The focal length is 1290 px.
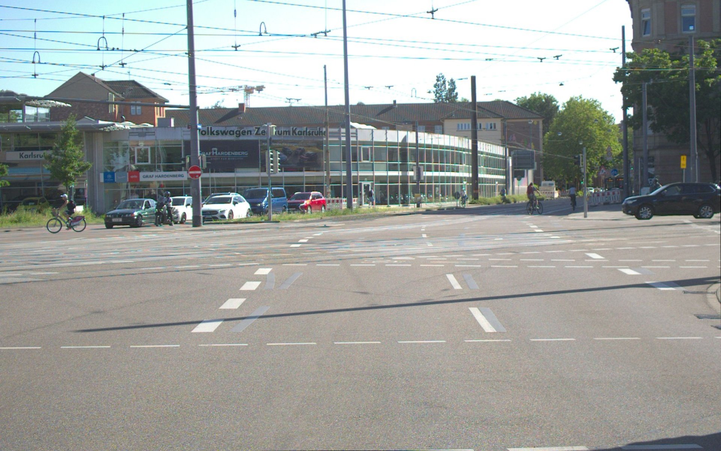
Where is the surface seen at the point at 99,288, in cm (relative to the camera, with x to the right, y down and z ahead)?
(-417, 108, 2077)

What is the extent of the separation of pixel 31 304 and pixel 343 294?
182 inches

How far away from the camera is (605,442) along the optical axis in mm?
8125

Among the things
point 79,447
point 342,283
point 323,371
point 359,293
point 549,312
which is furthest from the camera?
point 342,283

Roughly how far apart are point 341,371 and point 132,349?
277cm

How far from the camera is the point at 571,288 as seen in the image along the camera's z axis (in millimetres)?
20818

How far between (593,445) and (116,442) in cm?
298

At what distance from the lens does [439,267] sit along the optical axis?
25.0m

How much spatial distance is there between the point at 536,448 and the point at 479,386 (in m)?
2.52

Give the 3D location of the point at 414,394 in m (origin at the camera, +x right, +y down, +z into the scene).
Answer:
(0.44, 1.34, 10.03)

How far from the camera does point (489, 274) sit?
76.7 feet

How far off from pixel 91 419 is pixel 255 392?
1.60 m

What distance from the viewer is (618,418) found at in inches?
356

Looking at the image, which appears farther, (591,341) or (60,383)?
(591,341)

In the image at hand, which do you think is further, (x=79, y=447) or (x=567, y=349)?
(x=567, y=349)

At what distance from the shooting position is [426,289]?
804 inches

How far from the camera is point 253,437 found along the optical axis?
8.11 metres

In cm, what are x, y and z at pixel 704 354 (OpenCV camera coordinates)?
(342, 131, 1272)

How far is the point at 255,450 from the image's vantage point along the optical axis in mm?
7752

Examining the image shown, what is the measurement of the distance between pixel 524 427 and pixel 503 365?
3228 mm

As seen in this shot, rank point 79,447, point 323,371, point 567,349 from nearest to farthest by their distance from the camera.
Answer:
point 79,447 → point 323,371 → point 567,349

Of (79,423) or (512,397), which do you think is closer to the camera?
(79,423)

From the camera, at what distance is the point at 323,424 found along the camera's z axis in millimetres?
8772
